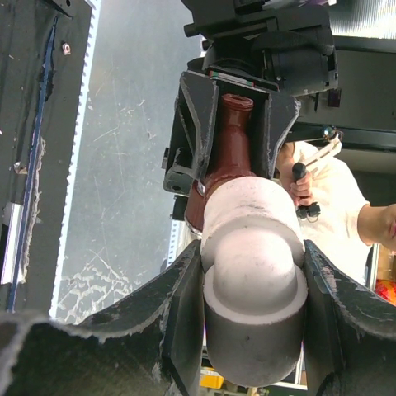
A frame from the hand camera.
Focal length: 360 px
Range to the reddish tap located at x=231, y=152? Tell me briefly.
Maybe 19.4 centimetres.
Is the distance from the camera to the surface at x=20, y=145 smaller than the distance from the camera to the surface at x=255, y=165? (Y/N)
N
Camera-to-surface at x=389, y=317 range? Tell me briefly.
6.6 centimetres from the camera.
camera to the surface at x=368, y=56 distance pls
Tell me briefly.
Close to 425.7 centimetres.
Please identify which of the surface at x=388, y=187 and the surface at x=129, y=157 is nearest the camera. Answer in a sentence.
The nearer one is the surface at x=129, y=157.
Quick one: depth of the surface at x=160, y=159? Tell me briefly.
Approximately 63.6 centimetres.
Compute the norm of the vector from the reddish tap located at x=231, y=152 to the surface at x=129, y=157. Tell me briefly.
35.5 centimetres
